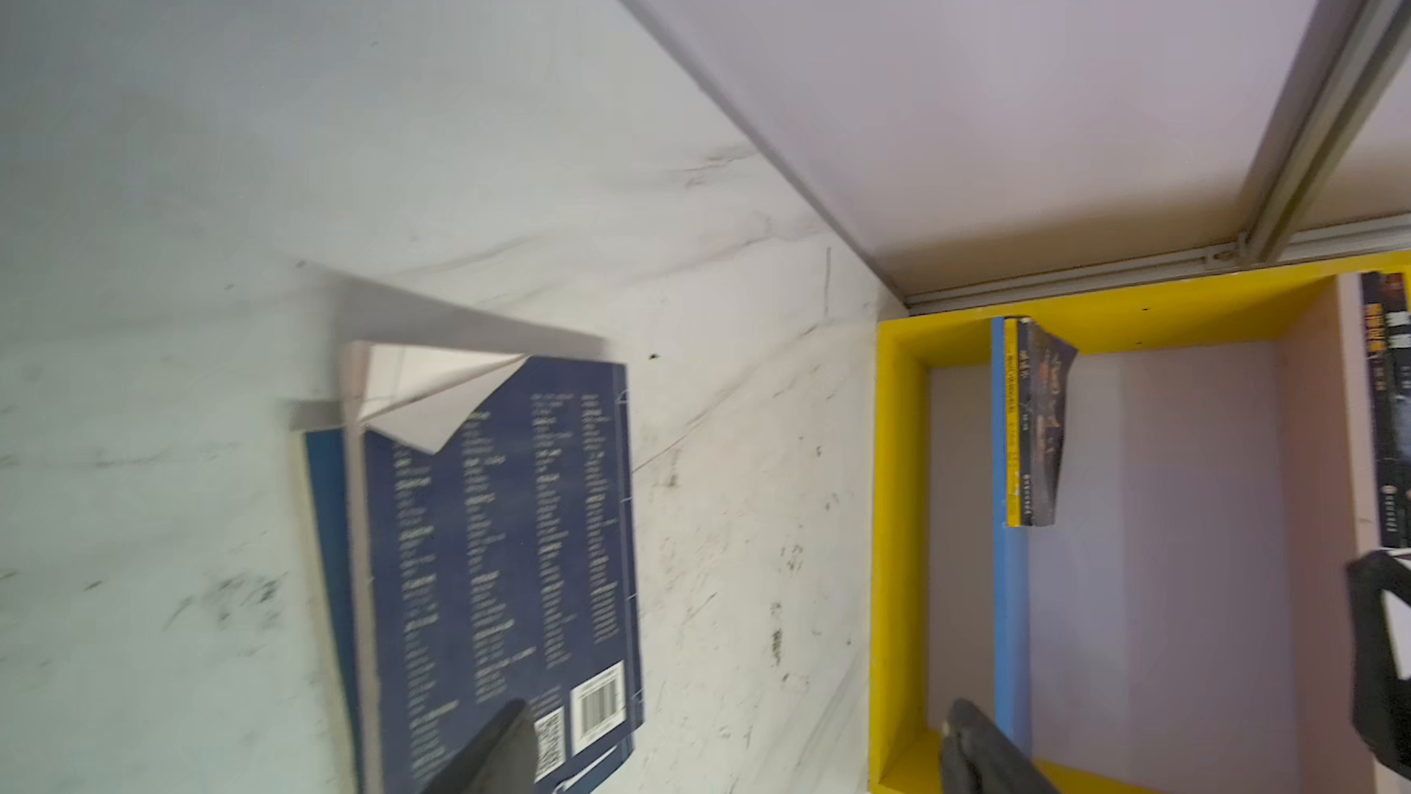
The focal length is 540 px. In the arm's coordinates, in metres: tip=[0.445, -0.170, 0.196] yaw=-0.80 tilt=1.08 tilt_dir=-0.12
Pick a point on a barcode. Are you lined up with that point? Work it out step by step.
Barcode: at (554, 750)
Spot straight below the gripper: (348, 624)
Gap right in the image ≈ 0.087 m
Gap up in the image ≈ -0.067 m
Image right, in the arm's axes = (cos(yaw), sin(yaw)) = (cos(-0.80), sin(-0.80)) = (0.697, -0.717)
Image up, in the arm's axes = (-sin(yaw), cos(yaw)) = (0.717, 0.697)
Move = gap right * image right + gap up * image up = 0.087 * (0.697, -0.717) + (-0.067) * (0.717, 0.697) = (0.013, -0.109) m
New position = tip + move = (0.445, -0.170) + (0.013, -0.109) = (0.458, -0.279) m
Length of the move = sqrt(0.013^2 + (-0.109)^2) = 0.110 m
Lined up (within 0.02 m)? 0.110 >= 0.02, so no
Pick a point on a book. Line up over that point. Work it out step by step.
Book: at (485, 445)
Spot straight below the gripper: (348, 624)
Gap right in the image ≈ 0.043 m
Gap up in the image ≈ 0.060 m
Image right, in the arm's axes = (cos(yaw), sin(yaw)) = (cos(-0.80), sin(-0.80)) = (0.697, -0.717)
Image up, in the arm's axes = (-sin(yaw), cos(yaw)) = (0.717, 0.697)
Move = gap right * image right + gap up * image up = 0.043 * (0.697, -0.717) + 0.060 * (0.717, 0.697) = (0.073, 0.011) m
New position = tip + move = (0.445, -0.170) + (0.073, 0.011) = (0.518, -0.159) m
Length of the move = sqrt(0.073^2 + 0.011^2) = 0.074 m
Lined up before the move (within 0.02 m)? 0.074 >= 0.02, so no
